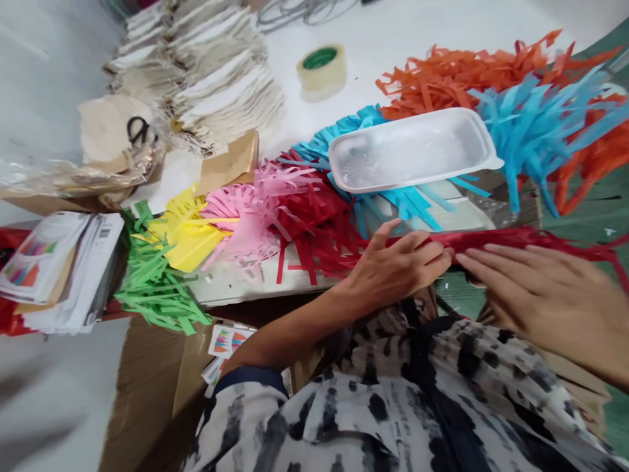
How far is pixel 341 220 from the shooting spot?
0.339m

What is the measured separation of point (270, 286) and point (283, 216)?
17.2 cm

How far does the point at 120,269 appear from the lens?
52.5 centimetres

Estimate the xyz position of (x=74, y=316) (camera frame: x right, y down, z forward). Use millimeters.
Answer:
(-530, 235, 408)

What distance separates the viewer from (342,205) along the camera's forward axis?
35.3cm

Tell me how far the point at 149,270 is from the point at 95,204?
14.94 inches

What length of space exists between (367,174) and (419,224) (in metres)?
0.129

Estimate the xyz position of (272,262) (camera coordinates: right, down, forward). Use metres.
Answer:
(-0.082, 0.067, 0.388)

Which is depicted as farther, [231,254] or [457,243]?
[231,254]

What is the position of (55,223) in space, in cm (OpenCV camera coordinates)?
(-63.8, -4.0, 45.3)

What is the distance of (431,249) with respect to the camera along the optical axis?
0.849ft

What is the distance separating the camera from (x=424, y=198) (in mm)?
339

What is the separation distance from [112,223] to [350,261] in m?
0.579

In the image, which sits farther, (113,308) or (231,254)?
(113,308)

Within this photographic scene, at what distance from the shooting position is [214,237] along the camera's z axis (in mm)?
397

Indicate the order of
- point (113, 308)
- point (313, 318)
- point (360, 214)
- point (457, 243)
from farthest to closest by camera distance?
1. point (113, 308)
2. point (360, 214)
3. point (457, 243)
4. point (313, 318)

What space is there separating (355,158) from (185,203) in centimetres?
40.5

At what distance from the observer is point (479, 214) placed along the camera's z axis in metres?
0.318

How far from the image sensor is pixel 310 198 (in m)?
0.347

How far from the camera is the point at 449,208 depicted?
12.84 inches

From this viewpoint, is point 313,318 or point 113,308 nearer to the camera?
point 313,318

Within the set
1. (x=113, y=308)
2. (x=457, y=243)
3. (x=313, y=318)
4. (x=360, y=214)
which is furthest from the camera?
(x=113, y=308)

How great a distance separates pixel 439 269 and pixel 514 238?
0.389 ft
